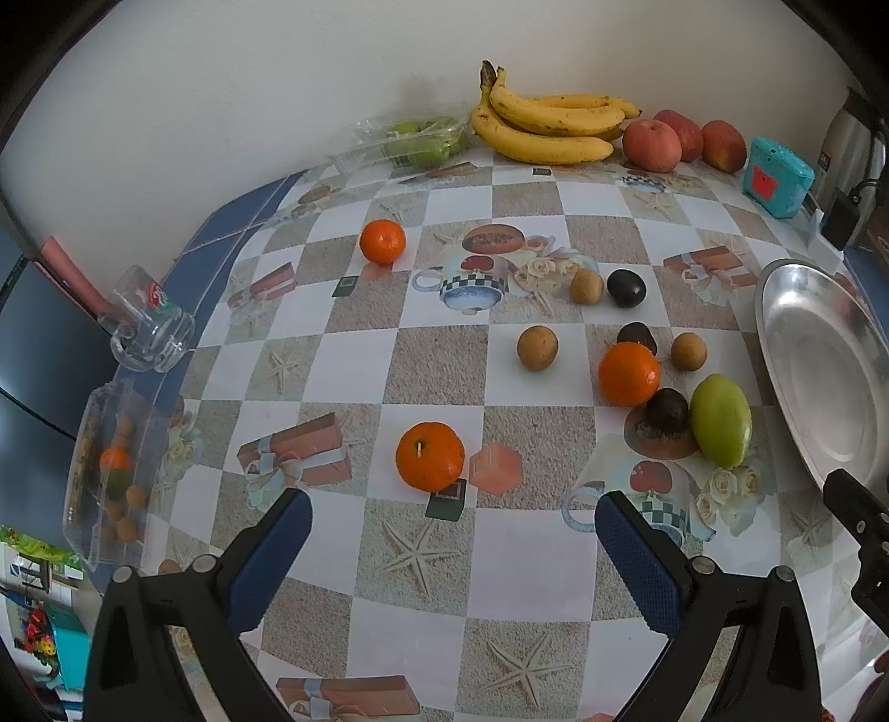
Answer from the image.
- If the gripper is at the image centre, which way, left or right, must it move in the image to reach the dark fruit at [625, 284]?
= right
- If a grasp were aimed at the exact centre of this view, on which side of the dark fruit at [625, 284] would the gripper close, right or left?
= left
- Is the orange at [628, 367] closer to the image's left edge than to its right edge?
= no
